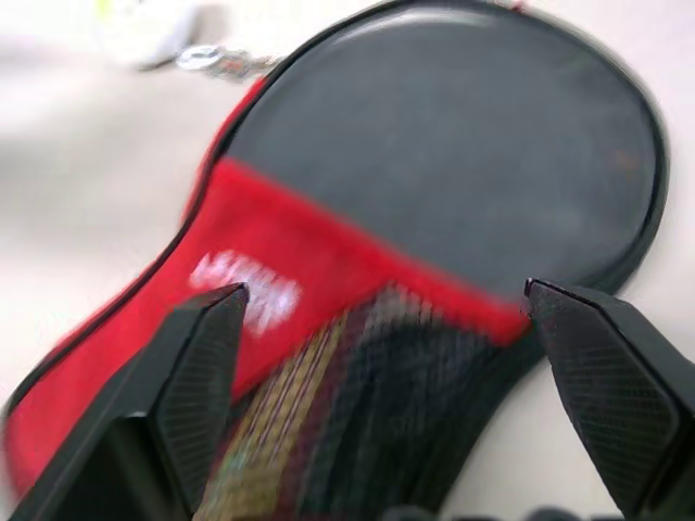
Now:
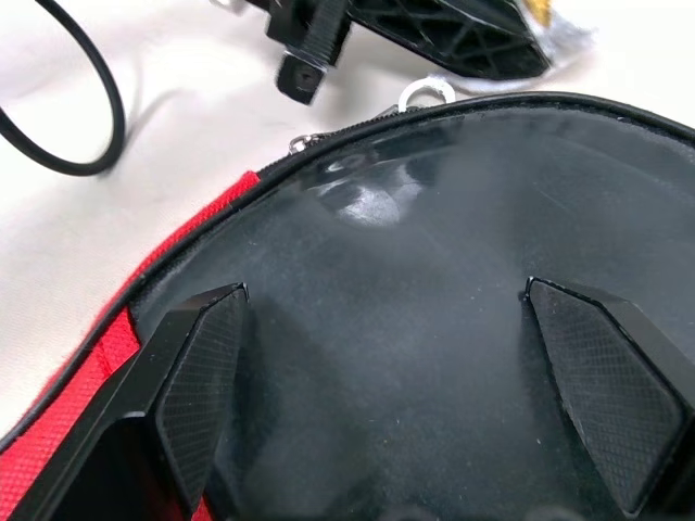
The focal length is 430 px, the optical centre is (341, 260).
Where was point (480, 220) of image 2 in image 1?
[334, 95]
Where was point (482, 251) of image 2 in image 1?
[339, 109]
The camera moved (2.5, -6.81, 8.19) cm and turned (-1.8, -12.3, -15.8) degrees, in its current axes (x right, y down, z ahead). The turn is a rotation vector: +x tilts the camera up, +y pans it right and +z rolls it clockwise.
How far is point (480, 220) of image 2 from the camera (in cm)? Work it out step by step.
Same point in image 1: (334, 95)
Lens distortion: small
Without the rotation = (334, 95) rotated by (1.8, 12.3, 15.8) degrees = (477, 91)
Disparity in y = 91 - 220 = -129 px
Pixels from centre = 91 - 260 = -169 px
Depth = (focal length * move down - pixels from centre * move ahead) / disparity = (430 * (-6.81) - (-169) * 8.19) / (-129) = (-2928.3 - (-1384.11)) / (-129) = -1544.19 / (-129) = 12.0 cm
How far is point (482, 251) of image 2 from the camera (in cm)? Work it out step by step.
Same point in image 1: (339, 109)
Lens distortion: small
Without the rotation = (339, 109) rotated by (1.8, 12.3, 15.8) degrees = (478, 107)
Disparity in y = 107 - 251 = -144 px
Pixels from centre = 107 - 260 = -153 px
Depth = (focal length * move down - pixels from centre * move ahead) / disparity = (430 * (-6.81) - (-153) * 8.19) / (-144) = (-2928.3 - (-1253.07)) / (-144) = -1675.23 / (-144) = 11.6 cm
